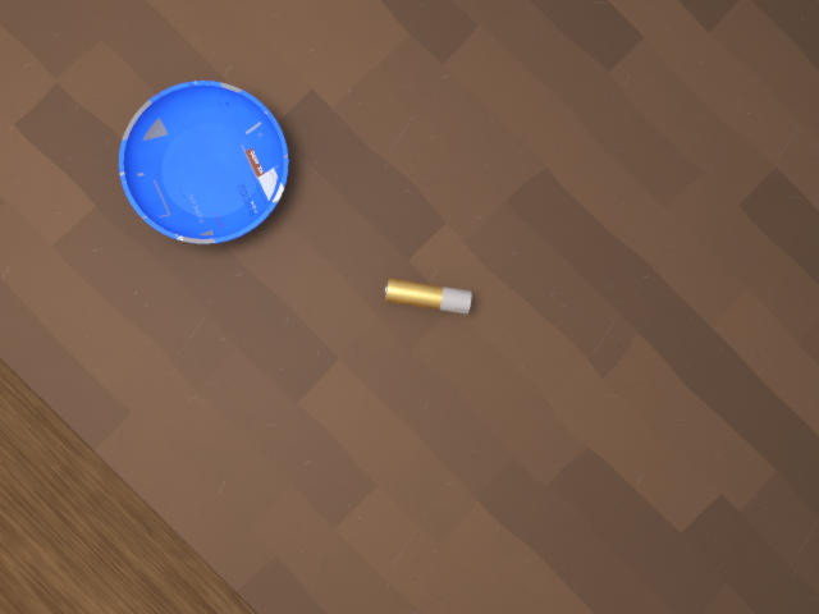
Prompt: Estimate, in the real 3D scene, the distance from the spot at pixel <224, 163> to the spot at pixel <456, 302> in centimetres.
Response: 21cm

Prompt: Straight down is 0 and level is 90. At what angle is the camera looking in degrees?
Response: 7 deg

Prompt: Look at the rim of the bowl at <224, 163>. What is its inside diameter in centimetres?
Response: 12cm

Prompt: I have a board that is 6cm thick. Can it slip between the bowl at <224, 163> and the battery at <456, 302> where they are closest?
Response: Yep

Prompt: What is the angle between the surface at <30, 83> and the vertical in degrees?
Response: 90 deg

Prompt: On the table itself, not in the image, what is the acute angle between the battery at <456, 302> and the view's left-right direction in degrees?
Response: 9 deg

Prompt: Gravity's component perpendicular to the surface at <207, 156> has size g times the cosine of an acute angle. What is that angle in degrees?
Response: 0 deg

